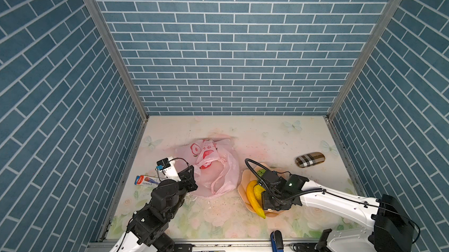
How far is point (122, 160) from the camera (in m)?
1.027
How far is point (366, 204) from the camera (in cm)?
46.3
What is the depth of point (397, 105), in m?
0.775
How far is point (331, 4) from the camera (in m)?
0.796
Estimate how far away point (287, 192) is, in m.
0.575
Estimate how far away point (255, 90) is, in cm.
111.9
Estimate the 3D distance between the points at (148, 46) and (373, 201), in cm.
104.2
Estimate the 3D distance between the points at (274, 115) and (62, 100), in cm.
104.0
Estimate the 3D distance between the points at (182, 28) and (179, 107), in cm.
48.0
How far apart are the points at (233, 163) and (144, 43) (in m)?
0.700
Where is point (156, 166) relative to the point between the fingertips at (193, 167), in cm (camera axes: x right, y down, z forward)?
-9.2, -2.4, -12.7
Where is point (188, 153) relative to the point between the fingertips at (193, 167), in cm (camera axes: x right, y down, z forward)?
-5.5, -3.4, 17.6
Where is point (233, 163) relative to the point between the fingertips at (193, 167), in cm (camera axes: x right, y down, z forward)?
15.6, 0.6, 13.0
